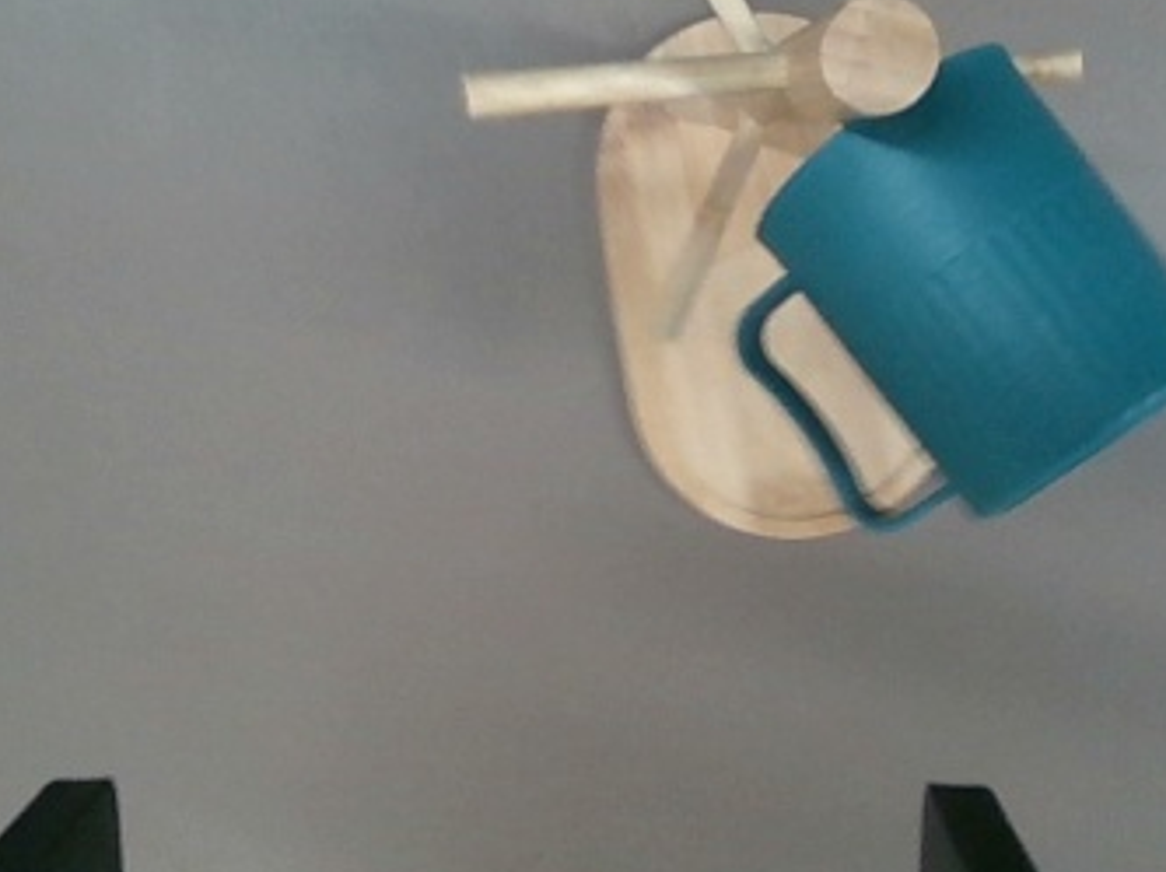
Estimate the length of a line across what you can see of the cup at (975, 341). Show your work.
Physical size ≈ 9.3 cm
Edges: (834, 138), (1066, 472)
Size in pixels = sqrt((1066 - 834)^2 + (472 - 138)^2) = 407 px
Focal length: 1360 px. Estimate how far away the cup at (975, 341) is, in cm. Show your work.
Distance = focal length * physical size / size in pixels = 1360 * 9.3 / 407 = 31.1 cm
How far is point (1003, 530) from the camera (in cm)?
58.6
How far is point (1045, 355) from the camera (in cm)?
30.3
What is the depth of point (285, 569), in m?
0.584
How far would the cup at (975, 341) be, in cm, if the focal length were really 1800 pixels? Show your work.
Distance = focal length * physical size / size in pixels = 1800 * 9.3 / 407 = 41.1 cm
